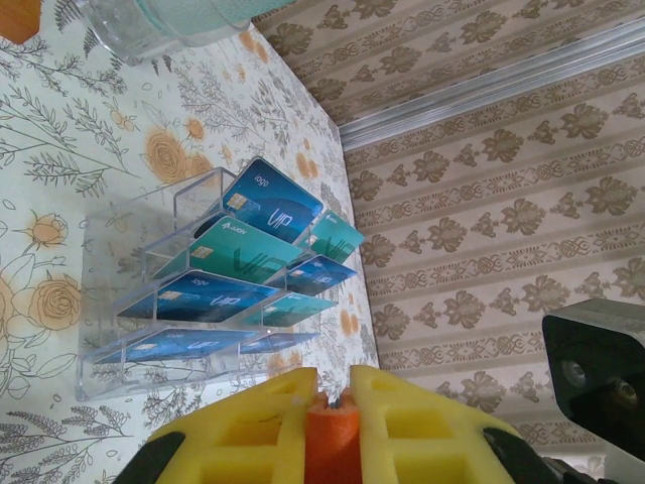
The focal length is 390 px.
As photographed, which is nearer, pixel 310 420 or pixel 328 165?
pixel 310 420

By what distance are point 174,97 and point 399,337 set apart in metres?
0.57

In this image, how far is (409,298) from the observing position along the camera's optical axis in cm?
74.0

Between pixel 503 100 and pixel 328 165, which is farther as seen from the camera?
pixel 503 100

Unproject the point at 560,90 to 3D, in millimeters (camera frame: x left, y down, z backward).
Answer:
(-427, -277, -707)

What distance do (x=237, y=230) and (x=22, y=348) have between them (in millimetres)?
114

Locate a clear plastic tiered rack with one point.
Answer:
(116, 252)

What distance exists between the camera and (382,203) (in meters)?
0.80

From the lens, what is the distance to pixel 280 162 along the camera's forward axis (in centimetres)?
50.2

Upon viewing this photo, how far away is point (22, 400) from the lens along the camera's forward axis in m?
0.18

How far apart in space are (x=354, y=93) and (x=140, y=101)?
0.51 m

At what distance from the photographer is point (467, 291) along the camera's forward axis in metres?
0.70

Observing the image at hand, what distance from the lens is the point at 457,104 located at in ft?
2.51

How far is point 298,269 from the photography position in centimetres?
29.5

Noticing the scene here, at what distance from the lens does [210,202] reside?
19.5 cm

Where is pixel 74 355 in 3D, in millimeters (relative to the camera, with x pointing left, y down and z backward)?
(132, 59, -203)

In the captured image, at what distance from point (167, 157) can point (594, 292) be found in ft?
2.16

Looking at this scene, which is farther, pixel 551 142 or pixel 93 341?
pixel 551 142
